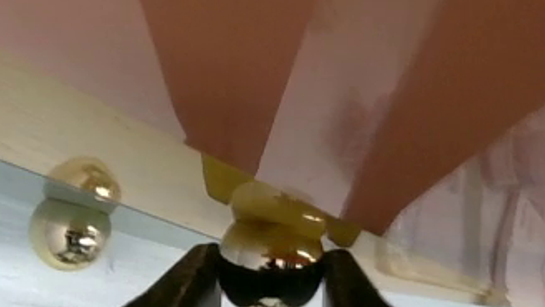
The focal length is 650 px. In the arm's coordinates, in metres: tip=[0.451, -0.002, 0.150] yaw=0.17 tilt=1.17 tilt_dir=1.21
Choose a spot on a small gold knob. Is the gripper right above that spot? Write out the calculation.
Small gold knob: pixel (270, 279)
Spot straight below the gripper: (271, 262)
Offset right in the image ≈ -0.008 m
Offset up in the image ≈ -0.003 m
Image right, in the arm's axes = (cos(yaw), sin(yaw)) = (cos(0.17), sin(0.17)) = (0.986, 0.169)
Image up, in the arm's axes = (-sin(yaw), cos(yaw)) = (-0.169, 0.986)
Move = offset right × image right + offset up × image up = -0.008 × (0.986, 0.169) + (-0.003) × (-0.169, 0.986) = (-0.007, -0.004) m
Target = tip + move = (0.451, -0.002) + (-0.007, -0.004) = (0.444, -0.006) m
Distance to move = √((-0.007)² + (-0.004)²) = 0.008 m
Lined up (within 0.02 m)? 0.008 < 0.02, so yes
